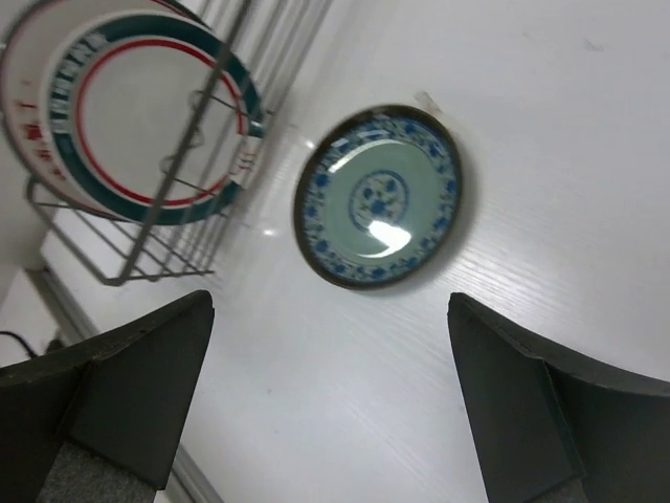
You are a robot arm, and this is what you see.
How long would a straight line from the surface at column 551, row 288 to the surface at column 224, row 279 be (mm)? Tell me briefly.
Just about 300mm.

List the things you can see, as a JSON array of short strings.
["small round dish with a blue floral pattern", "metal wire rack", "plates with green and red rims", "white surface", "black gripper fingers"]

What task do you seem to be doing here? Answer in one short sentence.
I seem to be moving a small dish to or from a dish rack.

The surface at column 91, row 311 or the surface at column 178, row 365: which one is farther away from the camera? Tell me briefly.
Looks like the surface at column 91, row 311.

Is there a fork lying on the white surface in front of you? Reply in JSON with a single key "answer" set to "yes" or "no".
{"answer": "no"}

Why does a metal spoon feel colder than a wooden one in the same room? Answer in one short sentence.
Metal conducts heat away from your hand faster than wood does.

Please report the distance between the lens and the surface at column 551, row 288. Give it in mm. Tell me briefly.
About 256mm from the camera.

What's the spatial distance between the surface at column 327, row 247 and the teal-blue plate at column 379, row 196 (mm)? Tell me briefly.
Roughly 61mm.

